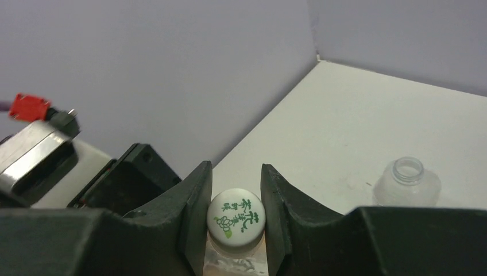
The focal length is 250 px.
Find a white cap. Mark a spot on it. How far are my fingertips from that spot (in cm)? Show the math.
Where the fingertips would meet: pixel (236, 168), depth ≈ 14.9 cm
White cap: pixel (235, 215), depth ≈ 11.9 cm
Forward = object depth - fingertip depth = 11.9 - 14.9 = -3.0 cm
Right of the fingertips ≈ 0.0 cm
Down from the fingertips ≈ 1.9 cm
Straight-line distance = √(forward² + right² + down²) = √((-3.0)² + 0.0² + 1.9²) = 3.6 cm
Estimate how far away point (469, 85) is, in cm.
61.4
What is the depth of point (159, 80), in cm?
58.6
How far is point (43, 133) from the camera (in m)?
0.153
